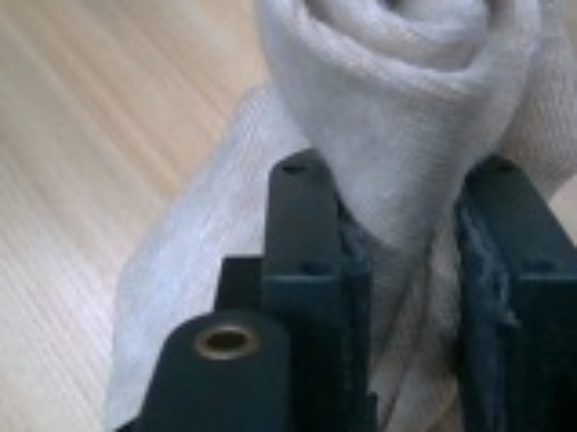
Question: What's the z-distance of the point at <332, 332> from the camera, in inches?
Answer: Around 2.7 in.

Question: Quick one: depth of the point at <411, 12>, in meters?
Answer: I'd say 0.088 m.

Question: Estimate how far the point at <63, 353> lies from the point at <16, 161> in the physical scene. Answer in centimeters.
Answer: ~6.1 cm

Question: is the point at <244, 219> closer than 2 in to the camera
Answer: no

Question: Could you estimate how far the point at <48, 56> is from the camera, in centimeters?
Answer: I'd say 24.4 cm.

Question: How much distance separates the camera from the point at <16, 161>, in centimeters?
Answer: About 23.5 cm.

